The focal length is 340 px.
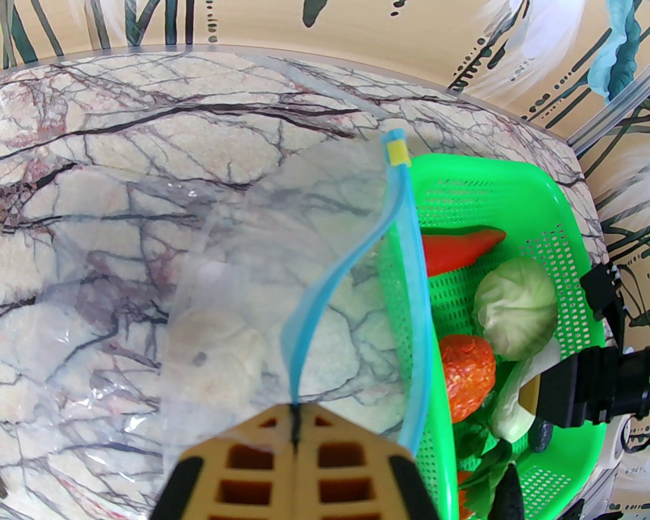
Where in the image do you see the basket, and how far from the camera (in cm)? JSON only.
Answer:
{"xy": [573, 244], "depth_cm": 27.3}

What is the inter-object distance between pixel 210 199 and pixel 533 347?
323 millimetres

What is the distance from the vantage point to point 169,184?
0.946 feet

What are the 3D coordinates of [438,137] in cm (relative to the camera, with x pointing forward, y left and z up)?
(39.1, -18.4, 14.5)

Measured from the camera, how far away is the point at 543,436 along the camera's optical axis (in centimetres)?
25.3

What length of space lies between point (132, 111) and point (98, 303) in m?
0.201

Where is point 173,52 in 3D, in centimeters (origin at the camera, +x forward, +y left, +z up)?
(34.7, 15.2, 24.6)

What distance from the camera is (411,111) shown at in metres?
0.395

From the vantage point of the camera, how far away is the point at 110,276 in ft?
0.819

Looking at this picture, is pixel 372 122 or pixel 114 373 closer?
pixel 114 373

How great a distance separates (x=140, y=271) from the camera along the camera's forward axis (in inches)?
10.14

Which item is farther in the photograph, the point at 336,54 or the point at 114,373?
the point at 336,54

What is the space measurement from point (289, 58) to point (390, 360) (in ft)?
1.207

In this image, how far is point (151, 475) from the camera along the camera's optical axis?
0.665 ft

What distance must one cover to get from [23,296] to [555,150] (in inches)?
33.17

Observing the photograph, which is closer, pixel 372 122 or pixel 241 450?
pixel 241 450

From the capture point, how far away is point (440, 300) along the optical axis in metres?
0.304

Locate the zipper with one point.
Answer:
(326,289)

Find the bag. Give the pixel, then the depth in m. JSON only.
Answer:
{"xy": [202, 254], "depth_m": 0.274}

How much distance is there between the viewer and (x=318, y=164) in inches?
12.89

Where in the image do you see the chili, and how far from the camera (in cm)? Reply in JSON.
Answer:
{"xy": [458, 248], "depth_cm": 29.4}
